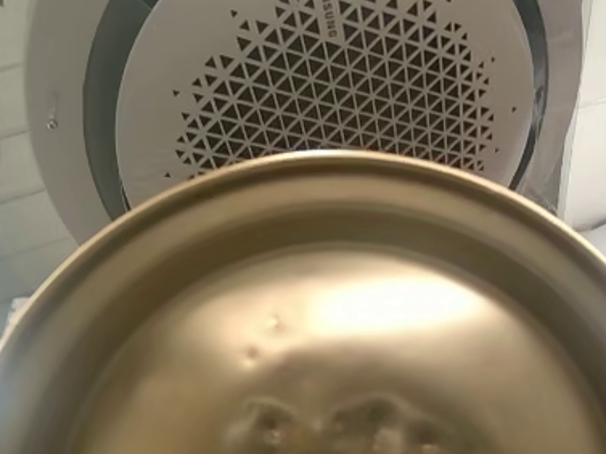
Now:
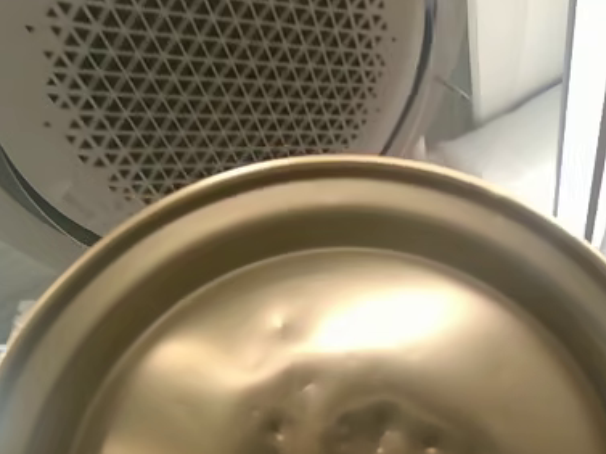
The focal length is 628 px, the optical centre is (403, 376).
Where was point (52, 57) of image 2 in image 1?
[189, 116]
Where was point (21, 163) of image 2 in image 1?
[137, 202]
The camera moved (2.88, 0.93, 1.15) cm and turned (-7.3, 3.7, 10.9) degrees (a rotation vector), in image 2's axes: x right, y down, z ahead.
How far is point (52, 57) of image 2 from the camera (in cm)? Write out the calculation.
Match in image 1: (189, 116)
Lens distortion: too large to triangulate
Estimated depth ≈ 103.0 cm
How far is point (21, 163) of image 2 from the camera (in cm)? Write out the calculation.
Match in image 1: (137, 202)
Lens distortion: too large to triangulate
Estimated depth ≈ 113.6 cm
